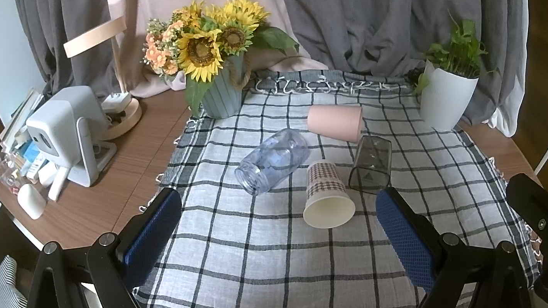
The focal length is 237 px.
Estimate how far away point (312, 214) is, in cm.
30.4
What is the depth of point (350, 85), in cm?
62.7
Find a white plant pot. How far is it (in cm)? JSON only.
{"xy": [447, 101], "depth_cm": 42.8}
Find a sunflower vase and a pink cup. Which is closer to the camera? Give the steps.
Sunflower vase: pixel (221, 92), depth ≈ 51.0 cm
Pink cup: pixel (335, 122), depth ≈ 45.3 cm
Compare the depths: 45.3 < 51.0
Closer: pink cup
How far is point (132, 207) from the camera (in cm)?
35.3
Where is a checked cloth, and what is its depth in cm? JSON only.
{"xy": [266, 254], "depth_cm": 29.0}
